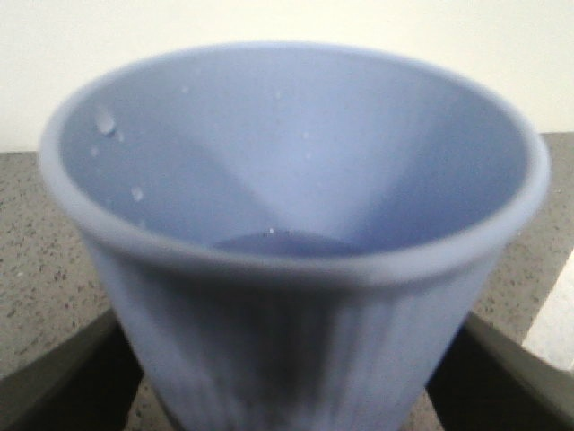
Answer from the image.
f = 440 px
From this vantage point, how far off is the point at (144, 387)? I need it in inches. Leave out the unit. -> 6
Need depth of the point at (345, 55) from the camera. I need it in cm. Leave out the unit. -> 10
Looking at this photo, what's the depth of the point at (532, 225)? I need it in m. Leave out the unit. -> 0.24
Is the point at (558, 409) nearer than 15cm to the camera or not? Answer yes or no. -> Yes.
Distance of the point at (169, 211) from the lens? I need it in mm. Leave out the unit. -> 101
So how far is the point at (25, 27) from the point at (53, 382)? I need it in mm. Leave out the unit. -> 245
